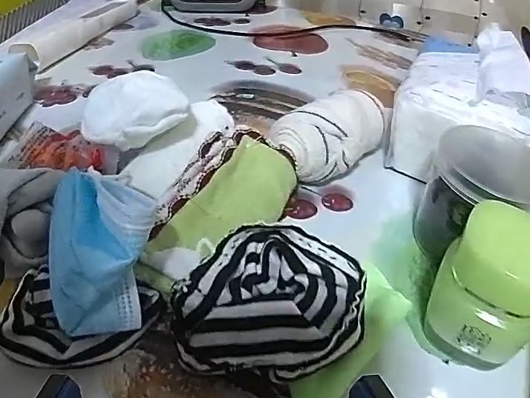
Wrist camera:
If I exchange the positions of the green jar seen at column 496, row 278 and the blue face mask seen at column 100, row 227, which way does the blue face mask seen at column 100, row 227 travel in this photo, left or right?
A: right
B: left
A
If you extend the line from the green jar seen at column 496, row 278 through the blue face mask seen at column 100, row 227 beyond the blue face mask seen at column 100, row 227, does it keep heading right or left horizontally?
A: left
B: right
A
